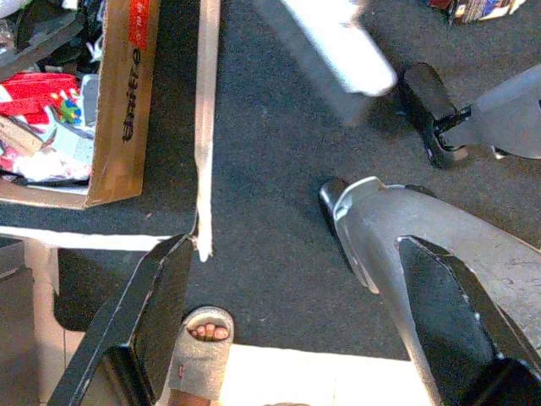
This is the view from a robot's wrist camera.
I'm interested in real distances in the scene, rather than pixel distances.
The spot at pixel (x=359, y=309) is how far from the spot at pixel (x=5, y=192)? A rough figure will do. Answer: About 25 in apart.
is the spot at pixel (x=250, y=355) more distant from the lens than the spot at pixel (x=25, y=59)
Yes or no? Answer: yes
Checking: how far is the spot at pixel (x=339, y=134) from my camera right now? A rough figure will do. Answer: 25 in, roughly.
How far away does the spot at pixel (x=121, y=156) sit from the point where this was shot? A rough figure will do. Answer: Its depth is about 22 in.
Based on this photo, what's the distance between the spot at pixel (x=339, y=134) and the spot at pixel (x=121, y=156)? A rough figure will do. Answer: My estimate is 15 in.
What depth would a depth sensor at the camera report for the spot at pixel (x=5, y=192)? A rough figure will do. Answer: I'd say 20 in.
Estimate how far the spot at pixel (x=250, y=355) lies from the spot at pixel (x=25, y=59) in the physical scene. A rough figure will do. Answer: The distance is about 26 in.
